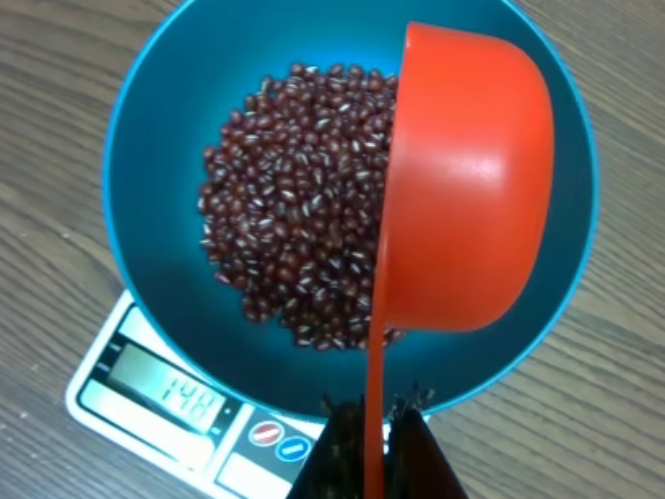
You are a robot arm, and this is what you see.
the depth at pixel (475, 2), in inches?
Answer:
7.4 in
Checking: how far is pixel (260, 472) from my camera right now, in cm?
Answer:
25.0 cm
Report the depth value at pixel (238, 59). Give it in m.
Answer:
0.217 m
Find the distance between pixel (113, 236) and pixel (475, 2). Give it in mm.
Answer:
150 mm
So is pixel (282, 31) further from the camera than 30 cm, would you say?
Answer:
nope
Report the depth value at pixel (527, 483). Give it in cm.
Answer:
26.4 cm
